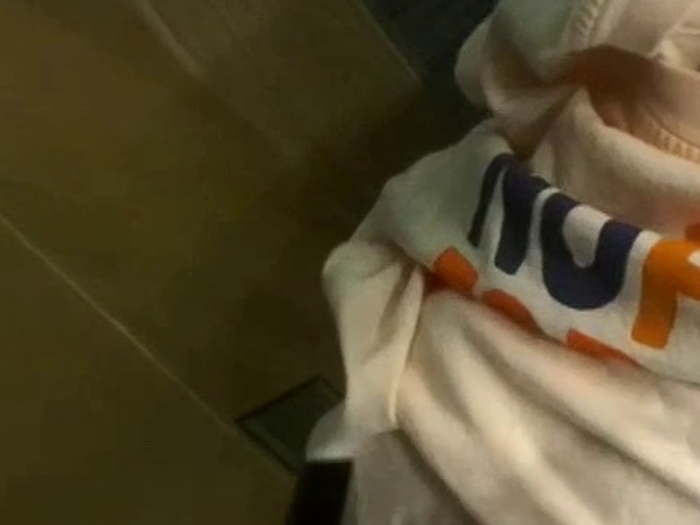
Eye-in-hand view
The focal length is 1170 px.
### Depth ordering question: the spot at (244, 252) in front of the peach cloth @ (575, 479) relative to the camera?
nope

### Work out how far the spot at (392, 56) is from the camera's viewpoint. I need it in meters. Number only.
0.692

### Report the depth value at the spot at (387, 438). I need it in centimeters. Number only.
31.7

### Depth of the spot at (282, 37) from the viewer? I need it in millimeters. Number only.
717

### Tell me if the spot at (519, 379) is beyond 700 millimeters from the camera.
nope

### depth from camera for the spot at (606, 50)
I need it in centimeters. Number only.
26.8

